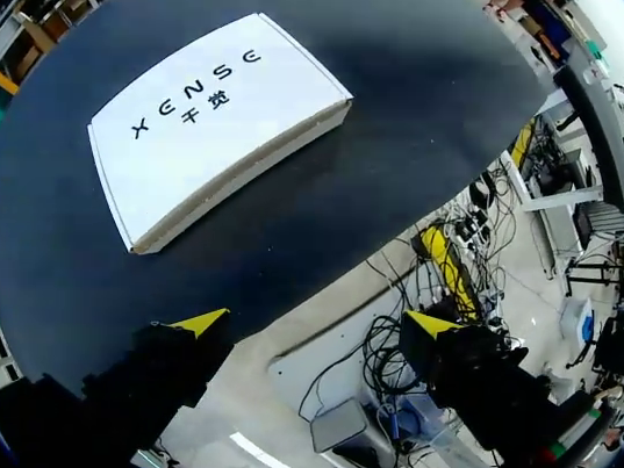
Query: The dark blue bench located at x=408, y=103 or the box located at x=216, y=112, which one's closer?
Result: box
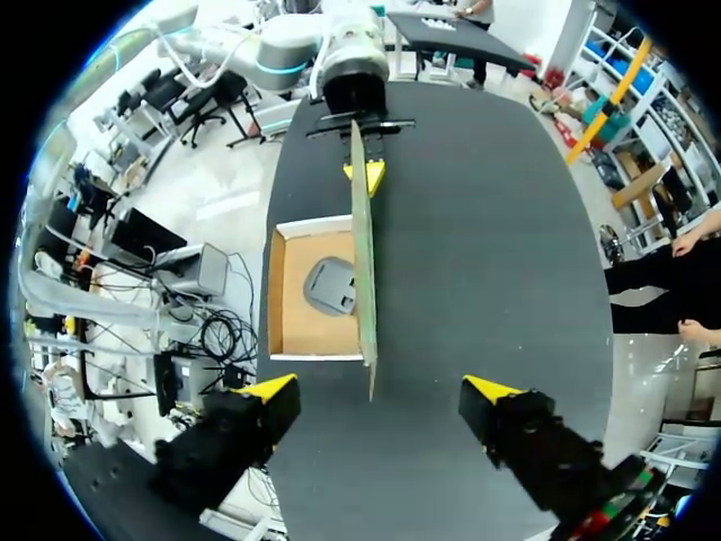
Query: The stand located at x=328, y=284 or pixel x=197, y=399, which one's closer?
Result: stand located at x=328, y=284
